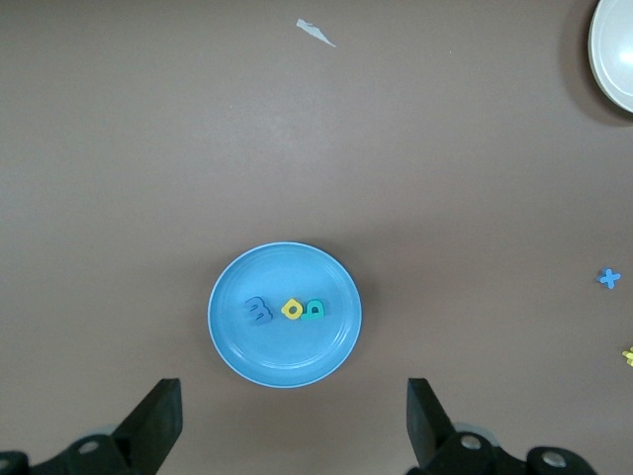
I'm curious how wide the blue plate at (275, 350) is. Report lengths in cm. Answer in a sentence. Width-wise, the blue plate at (275, 350) comes in at 19.8 centimeters.
